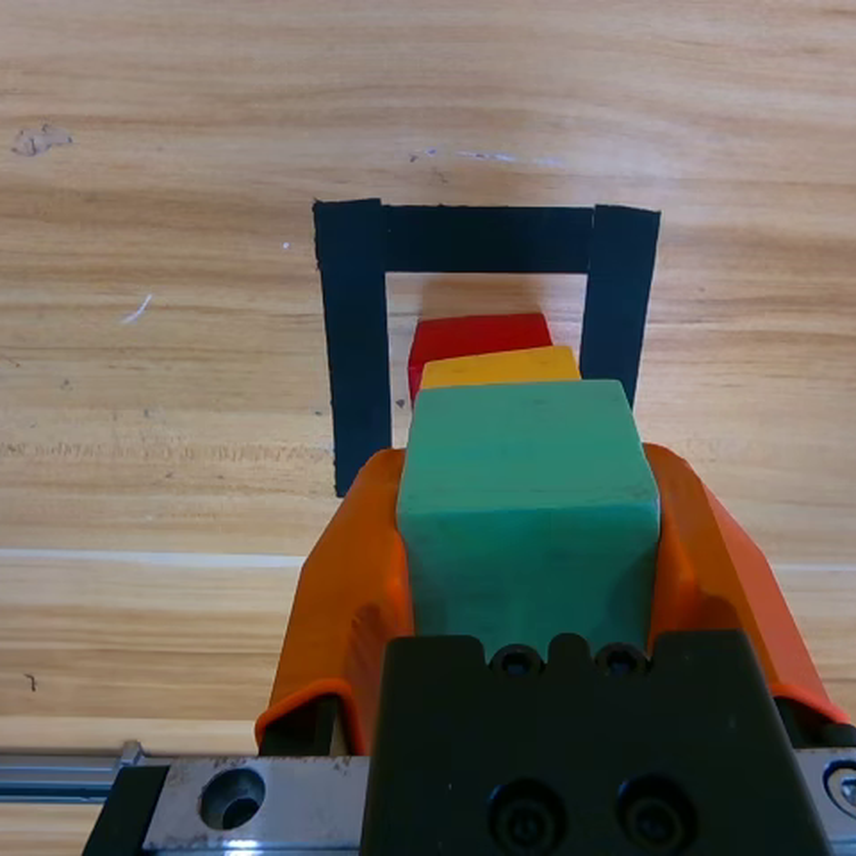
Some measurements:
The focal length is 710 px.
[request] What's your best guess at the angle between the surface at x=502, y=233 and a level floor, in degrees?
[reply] ~1 deg
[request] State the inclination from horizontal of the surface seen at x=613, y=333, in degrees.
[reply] ~0 deg
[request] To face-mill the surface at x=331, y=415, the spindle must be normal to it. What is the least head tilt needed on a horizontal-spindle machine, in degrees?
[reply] ~90 deg
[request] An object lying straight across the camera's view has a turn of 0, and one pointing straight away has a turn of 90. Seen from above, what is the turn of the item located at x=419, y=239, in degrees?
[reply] ~2 deg
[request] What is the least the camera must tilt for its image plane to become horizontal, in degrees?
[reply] ~27 deg
